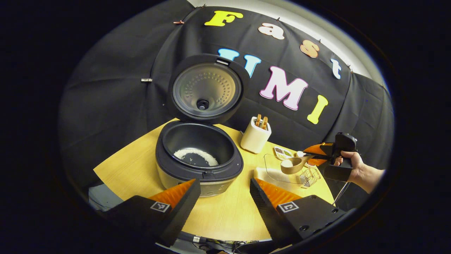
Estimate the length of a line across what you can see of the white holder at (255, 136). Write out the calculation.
Physical size ≈ 12.6 cm
Opposite edges: (245, 130), (266, 141)
Size in the image = sqrt((266 - 245)^2 + (141 - 130)^2) = 24 px
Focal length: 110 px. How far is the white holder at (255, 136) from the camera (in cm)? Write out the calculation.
Depth = focal length * physical size / size in the image = 110 * 12.6 / 24 = 57.8 cm
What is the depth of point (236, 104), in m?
0.355
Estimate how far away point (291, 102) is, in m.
0.760
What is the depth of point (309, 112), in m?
0.767
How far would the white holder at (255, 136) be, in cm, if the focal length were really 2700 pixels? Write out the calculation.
Depth = focal length * physical size / size in the image = 2700 * 12.6 / 24 = 1417.5 cm
